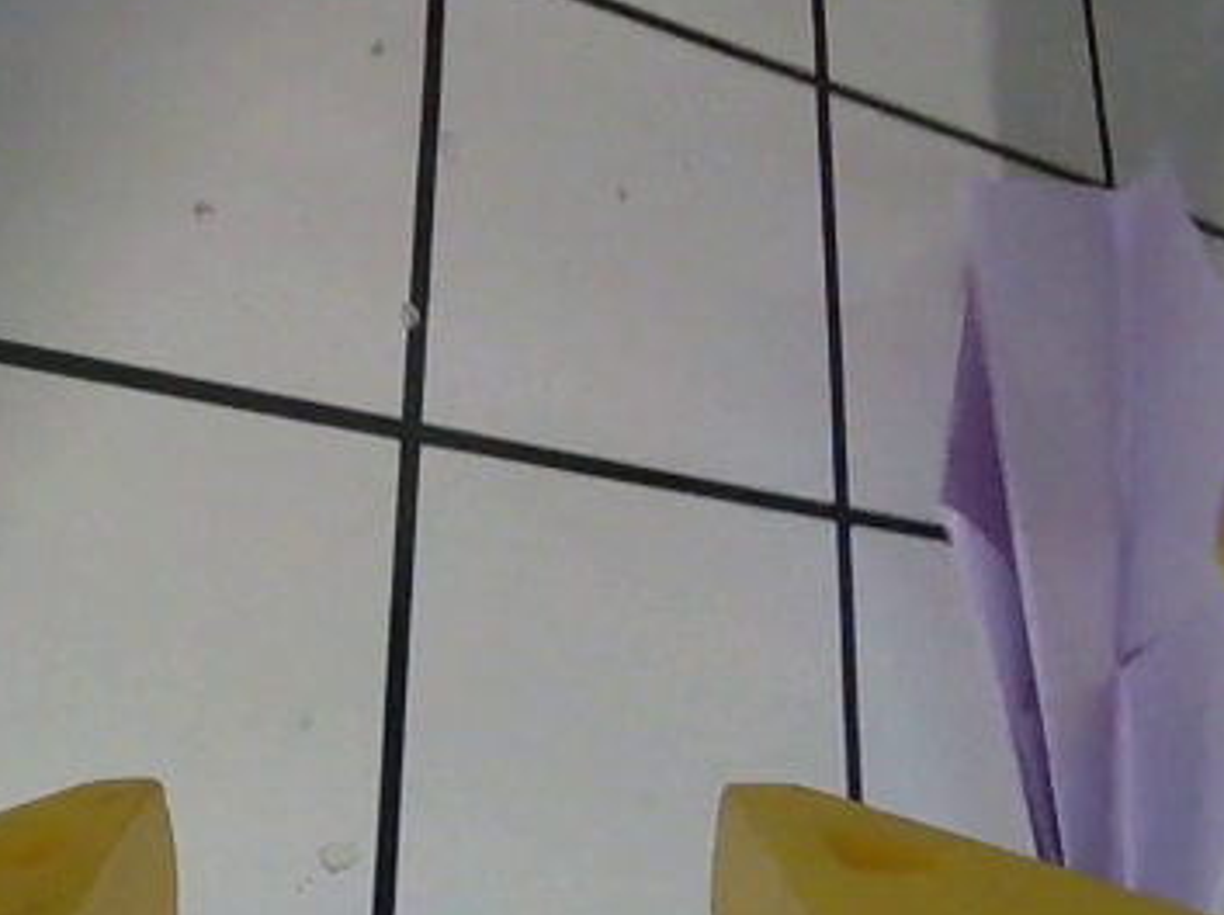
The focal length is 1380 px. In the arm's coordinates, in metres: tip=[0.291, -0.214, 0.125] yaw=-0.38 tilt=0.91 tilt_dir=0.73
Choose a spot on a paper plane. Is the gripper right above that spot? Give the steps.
Paper plane: pixel (1104, 518)
Spot straight below the gripper: (14, 829)
Offset right in the image ≈ 0.244 m
Offset up in the image ≈ 0.068 m
Image right, in the arm's axes = (cos(yaw), sin(yaw)) = (cos(-0.38), sin(-0.38)) = (0.929, -0.371)
Image up, in the arm's axes = (-sin(yaw), cos(yaw)) = (0.371, 0.929)
Move = offset right · image right + offset up · image up = 0.244 · (0.929, -0.371) + 0.068 · (0.371, 0.929) = (0.252, -0.027) m
New position = tip + move = (0.291, -0.214) + (0.252, -0.027) = (0.543, -0.241) m
Length of the move = √(0.252² + (-0.027)²) = 0.253 m
Lined up (within 0.02 m)? 0.253 ≥ 0.02, so no
